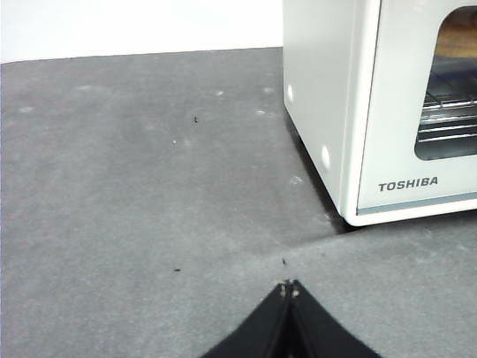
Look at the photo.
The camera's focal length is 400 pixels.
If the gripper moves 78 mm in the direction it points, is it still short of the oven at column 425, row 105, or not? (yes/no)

Yes.

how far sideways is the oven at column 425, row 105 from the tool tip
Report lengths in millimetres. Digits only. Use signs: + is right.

79

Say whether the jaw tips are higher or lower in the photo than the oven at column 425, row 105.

Lower.

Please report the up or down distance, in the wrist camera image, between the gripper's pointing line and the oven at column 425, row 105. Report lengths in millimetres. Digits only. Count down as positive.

-47

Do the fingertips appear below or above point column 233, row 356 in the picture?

Above.

